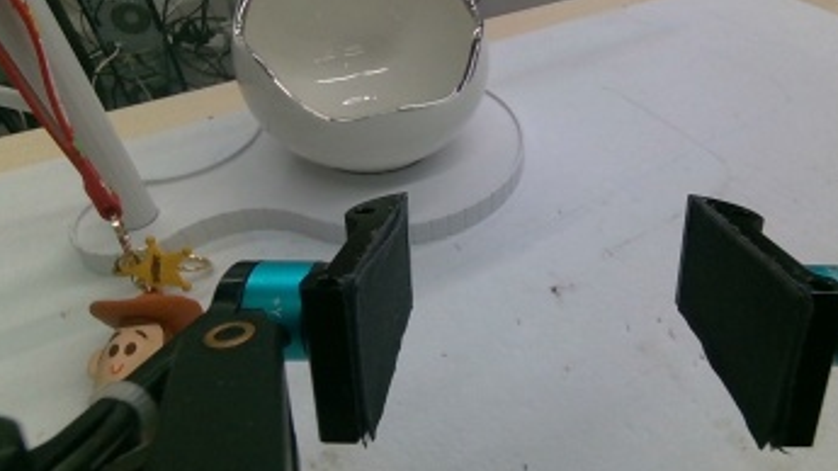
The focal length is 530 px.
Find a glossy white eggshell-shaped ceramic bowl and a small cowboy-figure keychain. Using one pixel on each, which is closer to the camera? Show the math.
Glossy white eggshell-shaped ceramic bowl: at (358, 64), depth ≈ 32.9 cm
Small cowboy-figure keychain: at (132, 338), depth ≈ 20.7 cm
Depths: 20.7 < 32.9
Closer to the camera: small cowboy-figure keychain
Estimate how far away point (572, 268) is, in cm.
27.5
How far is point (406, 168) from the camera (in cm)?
30.7
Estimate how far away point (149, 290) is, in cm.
23.3
